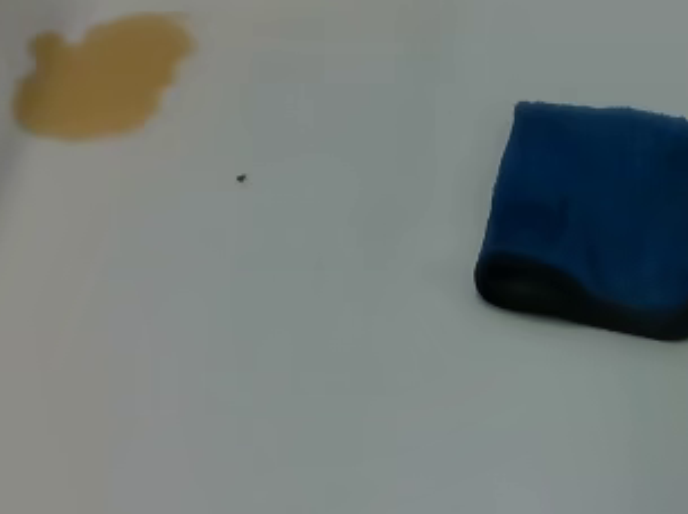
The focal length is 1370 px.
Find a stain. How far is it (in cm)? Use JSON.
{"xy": [93, 89], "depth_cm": 61.2}
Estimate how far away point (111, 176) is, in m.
0.586
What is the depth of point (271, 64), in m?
0.620
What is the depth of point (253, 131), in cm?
60.0
